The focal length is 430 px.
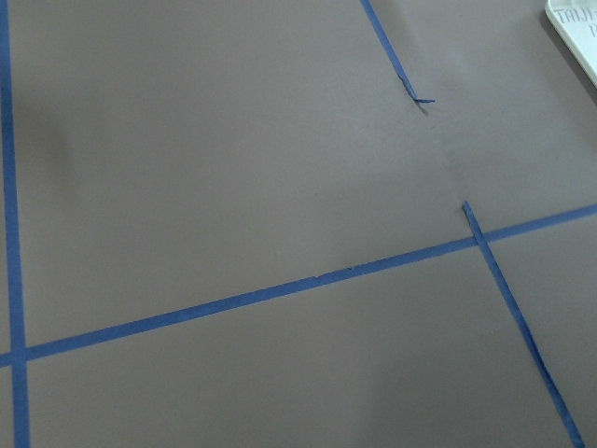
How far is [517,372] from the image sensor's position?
36.8 centimetres

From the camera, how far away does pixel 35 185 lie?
37.4 cm

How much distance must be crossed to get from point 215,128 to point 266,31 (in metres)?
0.152

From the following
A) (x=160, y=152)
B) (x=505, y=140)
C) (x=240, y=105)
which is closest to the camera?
(x=160, y=152)

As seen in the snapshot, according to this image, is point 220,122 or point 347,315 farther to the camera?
point 220,122

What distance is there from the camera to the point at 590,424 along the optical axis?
358 millimetres

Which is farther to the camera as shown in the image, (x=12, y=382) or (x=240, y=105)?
(x=240, y=105)

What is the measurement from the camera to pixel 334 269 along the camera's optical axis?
0.383 metres

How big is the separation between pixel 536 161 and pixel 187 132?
1.229ft

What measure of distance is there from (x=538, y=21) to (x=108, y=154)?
0.574 meters

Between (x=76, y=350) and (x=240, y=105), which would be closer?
(x=76, y=350)

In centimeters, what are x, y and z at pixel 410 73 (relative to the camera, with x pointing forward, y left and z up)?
(50.5, -13.0, 17.8)

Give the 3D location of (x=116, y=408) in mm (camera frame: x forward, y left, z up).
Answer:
(311, 131, -131)

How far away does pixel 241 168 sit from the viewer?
1.357ft

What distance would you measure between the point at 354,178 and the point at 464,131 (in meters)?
0.149

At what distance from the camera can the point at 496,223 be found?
0.431m

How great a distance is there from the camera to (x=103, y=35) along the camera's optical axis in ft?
1.501

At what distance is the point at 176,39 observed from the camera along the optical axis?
0.471 m

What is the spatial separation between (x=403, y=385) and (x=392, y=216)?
0.505 feet

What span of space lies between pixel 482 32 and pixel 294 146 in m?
0.320

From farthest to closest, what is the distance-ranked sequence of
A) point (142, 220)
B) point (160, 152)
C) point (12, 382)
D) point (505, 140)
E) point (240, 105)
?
point (505, 140)
point (240, 105)
point (160, 152)
point (142, 220)
point (12, 382)

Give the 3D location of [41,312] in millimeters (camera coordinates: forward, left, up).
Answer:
(331, 197, -65)

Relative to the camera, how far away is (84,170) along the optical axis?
38.7 centimetres
